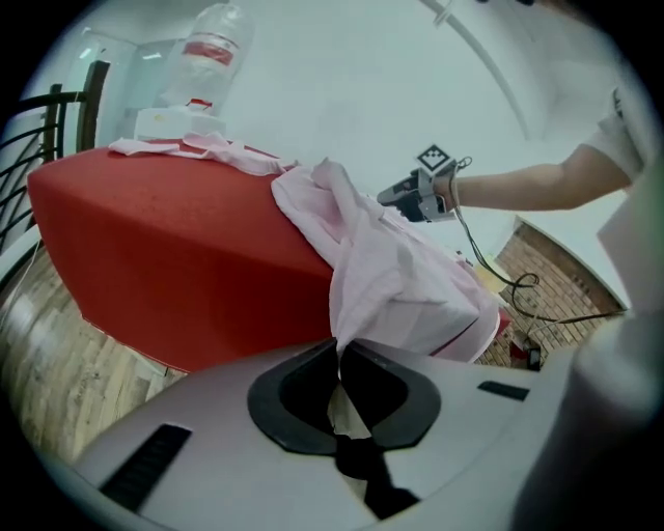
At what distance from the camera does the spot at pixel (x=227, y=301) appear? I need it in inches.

I'd say 3.9 inches.

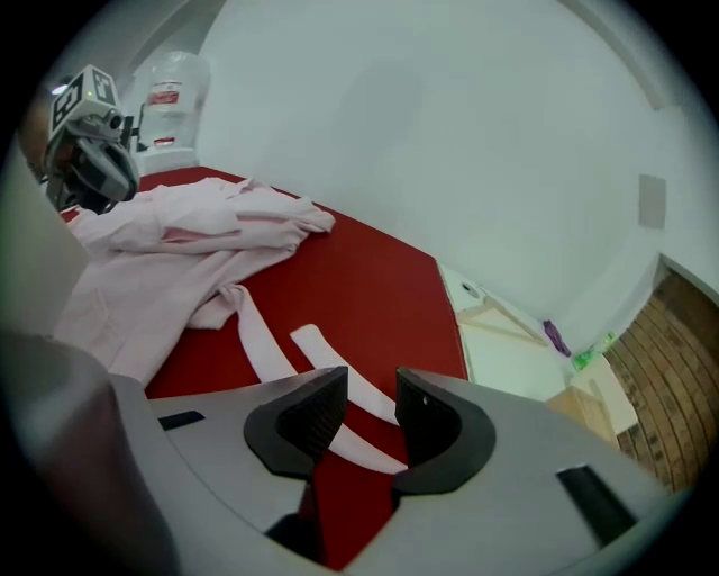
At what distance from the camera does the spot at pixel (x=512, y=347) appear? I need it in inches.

I'd say 11.6 inches.

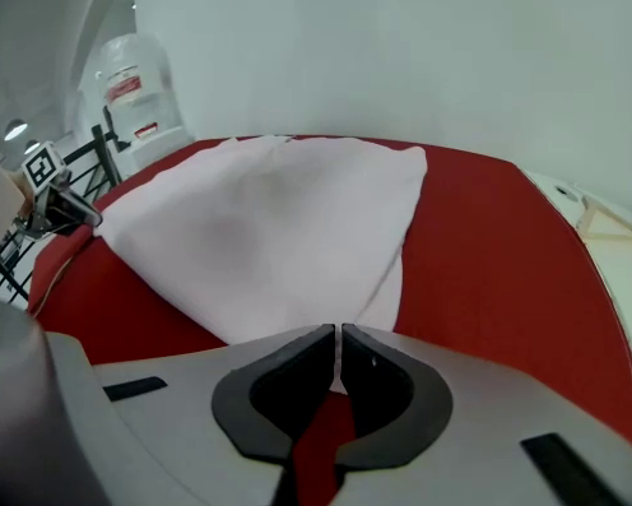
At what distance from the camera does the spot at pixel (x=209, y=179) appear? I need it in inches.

I'd say 12.1 inches.

